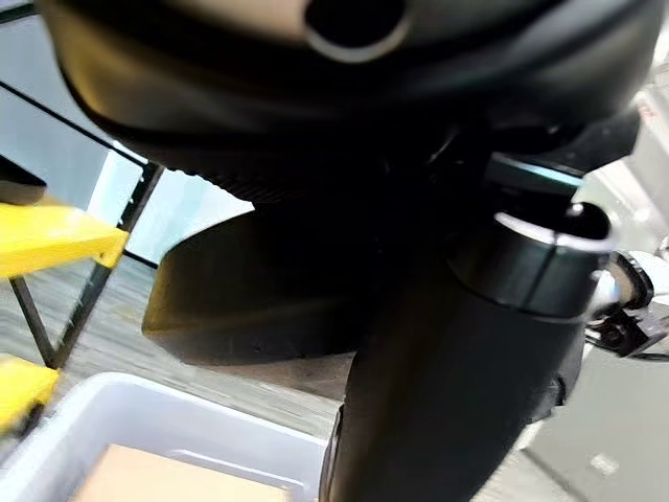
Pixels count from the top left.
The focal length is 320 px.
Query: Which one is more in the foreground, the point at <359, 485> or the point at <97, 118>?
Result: Should be the point at <97, 118>.
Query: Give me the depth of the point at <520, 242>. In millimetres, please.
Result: Roughly 50 millimeters from the viewpoint.
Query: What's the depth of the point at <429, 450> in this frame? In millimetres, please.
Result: Around 64 millimeters.
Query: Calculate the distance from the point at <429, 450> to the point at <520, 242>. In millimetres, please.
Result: The distance is about 45 millimeters.
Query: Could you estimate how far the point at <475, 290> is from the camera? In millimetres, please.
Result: Roughly 54 millimeters.
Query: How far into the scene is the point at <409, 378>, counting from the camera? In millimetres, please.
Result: 62 millimeters or so.
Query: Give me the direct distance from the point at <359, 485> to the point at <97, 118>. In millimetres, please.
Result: Best guess: 93 millimeters.
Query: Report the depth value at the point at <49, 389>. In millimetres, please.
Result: The depth is 654 millimeters.
